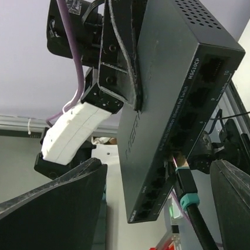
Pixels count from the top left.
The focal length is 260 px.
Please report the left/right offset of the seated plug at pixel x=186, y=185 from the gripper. My estimate is 1.6 cm right.
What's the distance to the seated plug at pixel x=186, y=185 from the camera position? The seated plug at pixel x=186, y=185 sits about 13.8 cm away.
